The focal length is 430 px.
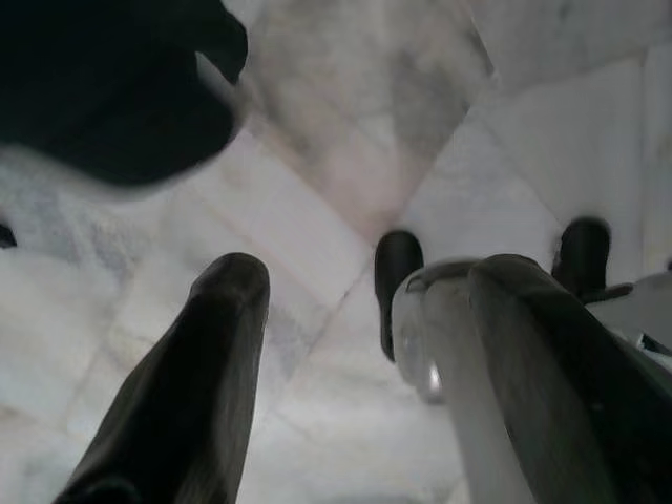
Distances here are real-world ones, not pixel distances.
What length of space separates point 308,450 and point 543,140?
56.1cm

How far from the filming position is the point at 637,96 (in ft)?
1.856

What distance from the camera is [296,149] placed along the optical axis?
1.906ft

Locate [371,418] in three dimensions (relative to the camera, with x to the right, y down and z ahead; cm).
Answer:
(4.5, 25.1, 63.5)

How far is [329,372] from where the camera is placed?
0.624 metres

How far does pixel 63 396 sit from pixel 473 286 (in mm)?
749

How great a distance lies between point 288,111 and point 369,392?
414 millimetres

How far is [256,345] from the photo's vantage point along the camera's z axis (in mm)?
92

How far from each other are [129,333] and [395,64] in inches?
21.11

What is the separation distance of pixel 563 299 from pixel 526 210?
56.0 cm

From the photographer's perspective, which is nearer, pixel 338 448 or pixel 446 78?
pixel 446 78

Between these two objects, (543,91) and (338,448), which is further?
(338,448)

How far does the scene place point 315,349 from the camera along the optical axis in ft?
2.028

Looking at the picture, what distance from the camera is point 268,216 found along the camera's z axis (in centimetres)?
59.1

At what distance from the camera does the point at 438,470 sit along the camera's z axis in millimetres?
653

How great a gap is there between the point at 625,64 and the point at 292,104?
440mm

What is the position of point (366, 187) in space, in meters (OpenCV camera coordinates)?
(0.036, -0.085, 0.585)

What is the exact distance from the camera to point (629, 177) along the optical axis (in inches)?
22.91

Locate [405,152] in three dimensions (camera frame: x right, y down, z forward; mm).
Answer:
(88, -131, 579)

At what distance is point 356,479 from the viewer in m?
0.654

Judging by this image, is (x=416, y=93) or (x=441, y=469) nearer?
(x=416, y=93)
